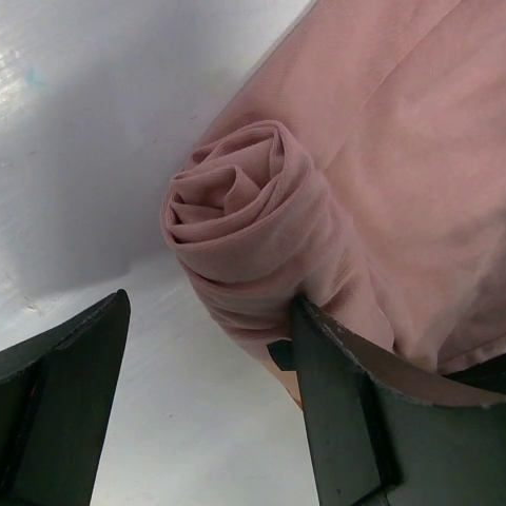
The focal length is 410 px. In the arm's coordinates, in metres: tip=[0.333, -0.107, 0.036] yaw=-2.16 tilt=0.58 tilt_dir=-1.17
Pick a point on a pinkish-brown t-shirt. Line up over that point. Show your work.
Pinkish-brown t-shirt: at (242, 206)
Where the gripper would land: (208, 304)
Offset right in the image: about 0.008 m
Offset up in the image: about 0.038 m
Image right, in the arm's axes = (cos(yaw), sin(yaw)) = (cos(-2.16), sin(-2.16)) = (-0.556, -0.831)
Image up, in the arm's axes = (-sin(yaw), cos(yaw)) = (0.831, -0.556)
Move = offset right * image right + offset up * image up = 0.008 * (-0.556, -0.831) + 0.038 * (0.831, -0.556) = (0.027, -0.028) m
Target = tip + move = (0.333, -0.107) + (0.027, -0.028) = (0.360, -0.135) m
Length of the move = sqrt(0.027^2 + (-0.028)^2) = 0.039 m
Lined up before the move (within 0.02 m)? 0.039 >= 0.02, so no
